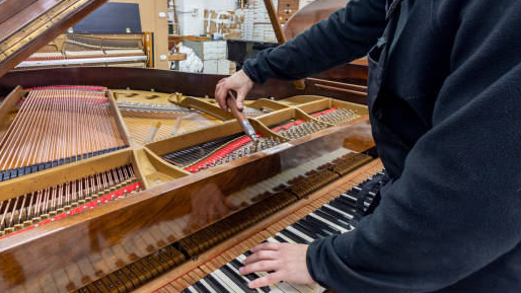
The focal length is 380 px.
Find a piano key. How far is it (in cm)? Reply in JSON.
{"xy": [330, 221], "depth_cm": 81.7}
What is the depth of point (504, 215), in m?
0.349
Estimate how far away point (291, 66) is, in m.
0.809
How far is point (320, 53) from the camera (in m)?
0.785
